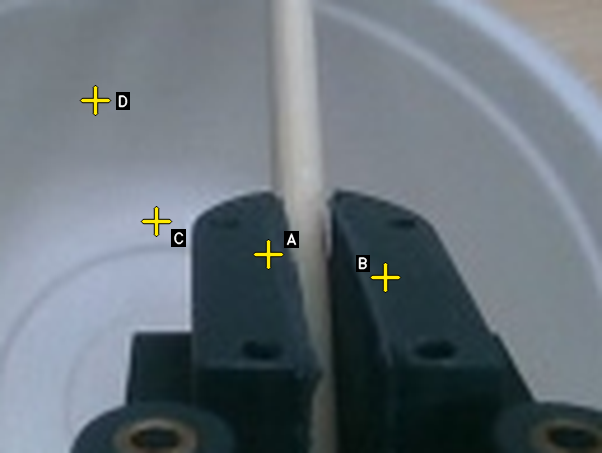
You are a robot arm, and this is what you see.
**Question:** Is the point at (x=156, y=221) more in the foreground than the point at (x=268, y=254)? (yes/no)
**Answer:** no

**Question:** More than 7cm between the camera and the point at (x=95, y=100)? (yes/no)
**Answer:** yes

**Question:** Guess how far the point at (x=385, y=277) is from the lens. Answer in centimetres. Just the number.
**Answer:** 9.1

